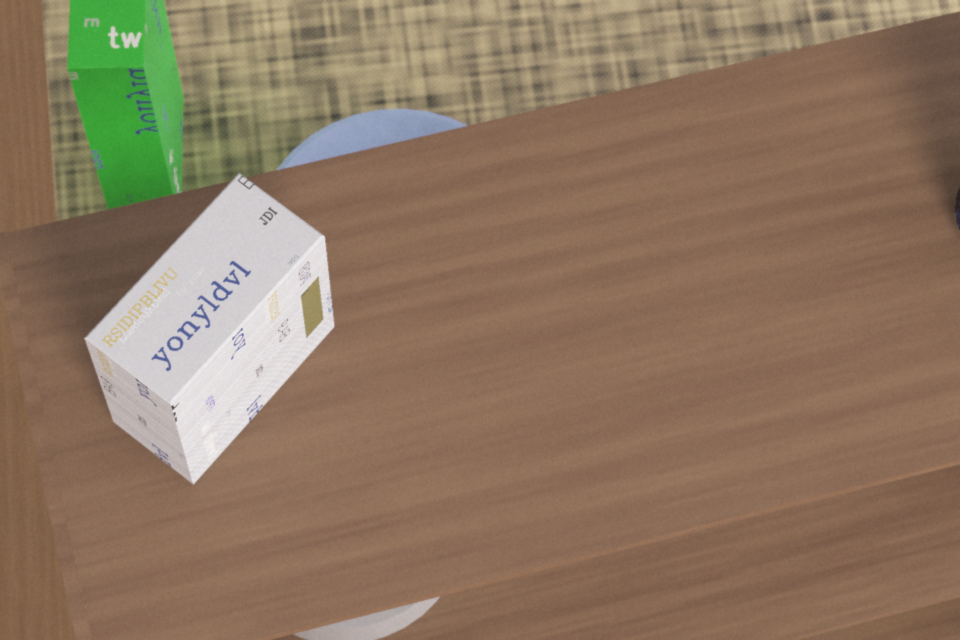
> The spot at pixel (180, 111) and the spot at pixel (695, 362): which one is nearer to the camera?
The spot at pixel (695, 362)
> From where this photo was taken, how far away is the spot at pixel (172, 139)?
Around 135.2 centimeters
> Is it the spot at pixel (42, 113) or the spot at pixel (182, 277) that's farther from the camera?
The spot at pixel (42, 113)
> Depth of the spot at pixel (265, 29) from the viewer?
Around 144.0 centimeters
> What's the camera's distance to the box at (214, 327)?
Around 83.4 centimeters
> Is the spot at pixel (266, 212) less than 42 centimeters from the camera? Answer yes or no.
No
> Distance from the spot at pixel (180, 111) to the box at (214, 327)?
Around 58.6 centimeters
